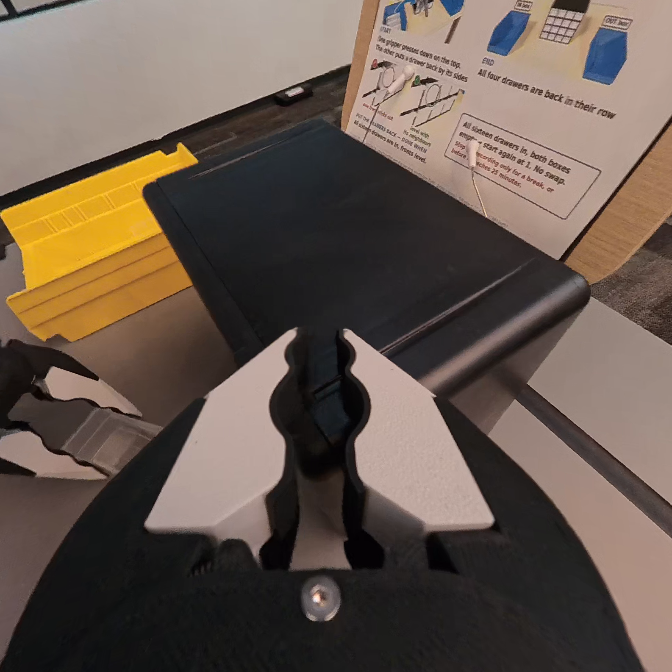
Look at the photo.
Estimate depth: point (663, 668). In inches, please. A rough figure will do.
9 in
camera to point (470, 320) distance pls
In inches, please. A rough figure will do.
6 in
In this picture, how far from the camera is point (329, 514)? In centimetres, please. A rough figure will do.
21 cm
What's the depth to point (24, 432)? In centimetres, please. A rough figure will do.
27 cm
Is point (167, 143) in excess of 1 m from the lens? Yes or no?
yes
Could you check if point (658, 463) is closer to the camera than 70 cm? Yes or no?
yes
